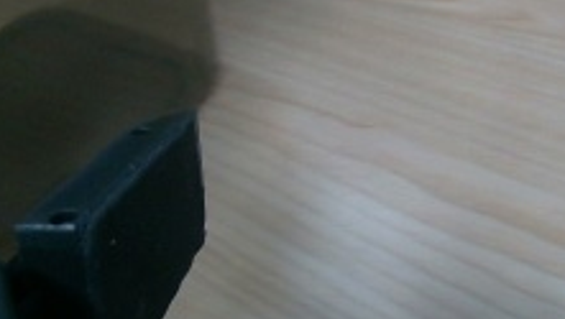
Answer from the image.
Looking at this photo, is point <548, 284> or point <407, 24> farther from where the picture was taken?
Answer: point <407, 24>
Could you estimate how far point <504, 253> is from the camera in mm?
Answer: approx. 177 mm
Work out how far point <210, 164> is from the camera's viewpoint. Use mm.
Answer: approx. 219 mm
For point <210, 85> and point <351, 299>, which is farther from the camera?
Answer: point <210, 85>
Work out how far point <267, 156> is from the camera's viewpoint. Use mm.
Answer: approx. 217 mm
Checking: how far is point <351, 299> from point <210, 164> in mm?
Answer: approx. 77 mm
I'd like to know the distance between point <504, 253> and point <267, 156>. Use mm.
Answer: approx. 94 mm
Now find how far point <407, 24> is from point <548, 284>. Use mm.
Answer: approx. 136 mm
